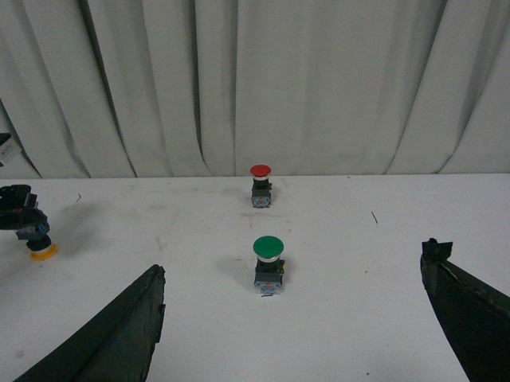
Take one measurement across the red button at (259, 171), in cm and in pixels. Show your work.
True size ≈ 3.6 cm
Opposite edges: (250, 171), (270, 171)
Size in pixels = 270 - 250 = 20 px
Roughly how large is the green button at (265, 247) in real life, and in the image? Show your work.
True size ≈ 3.7 cm
Opposite edges: (253, 247), (283, 247)
Size in pixels = 283 - 253 = 30 px
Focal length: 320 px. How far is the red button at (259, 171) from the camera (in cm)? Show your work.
Depth = focal length · true size / size in pixels = 320 · 3.6 / 20 = 57.6 cm
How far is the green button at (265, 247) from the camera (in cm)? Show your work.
Depth = focal length · true size / size in pixels = 320 · 3.7 / 30 = 39.5 cm
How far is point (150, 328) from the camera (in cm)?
8.9
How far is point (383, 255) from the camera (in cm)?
48.8
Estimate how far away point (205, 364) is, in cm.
34.3
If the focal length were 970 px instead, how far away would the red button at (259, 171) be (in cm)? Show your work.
Depth = focal length · true size / size in pixels = 970 · 3.6 / 20 = 174.6 cm
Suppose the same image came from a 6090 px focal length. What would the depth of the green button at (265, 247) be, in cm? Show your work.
Depth = focal length · true size / size in pixels = 6090 · 3.7 / 30 = 751.1 cm
